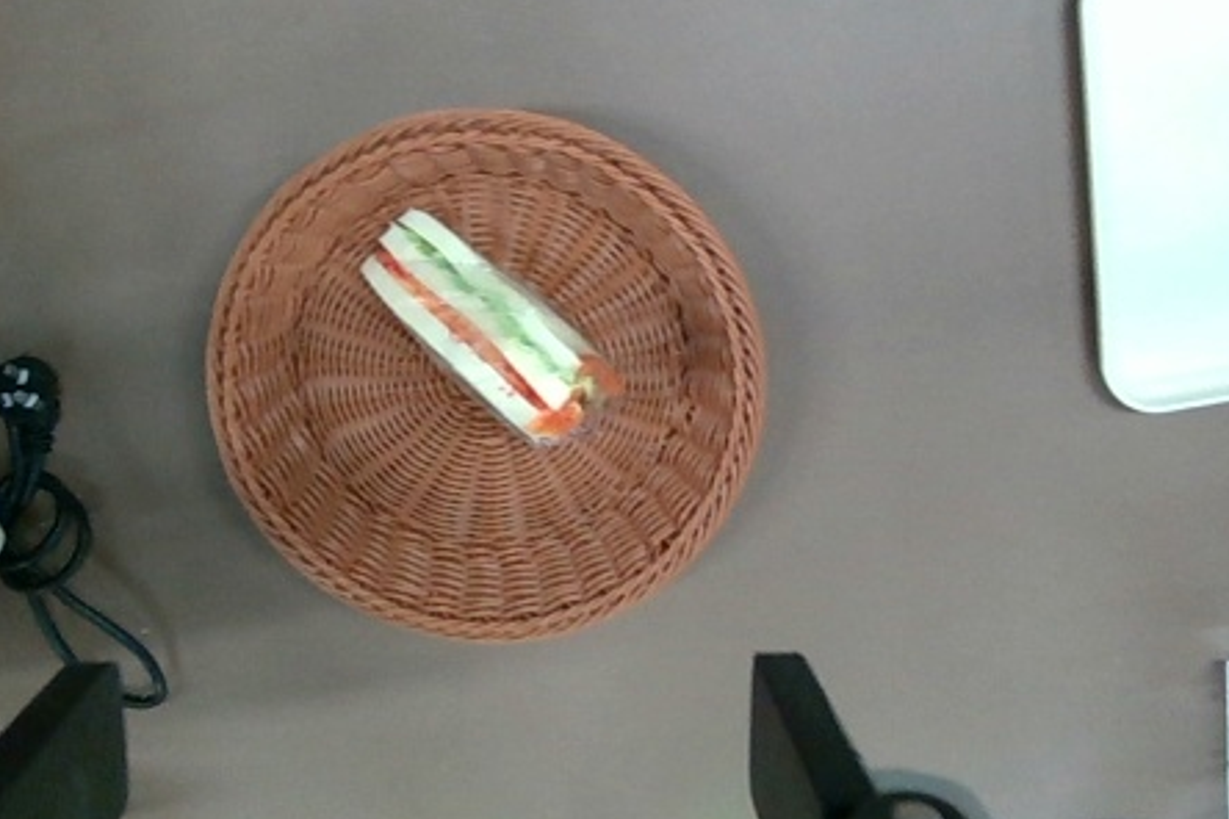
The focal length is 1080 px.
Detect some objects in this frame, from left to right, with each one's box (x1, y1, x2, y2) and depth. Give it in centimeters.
1. brown wicker basket: [208, 111, 764, 639], 62.2 cm
2. wrapped sandwich: [363, 210, 623, 443], 51.5 cm

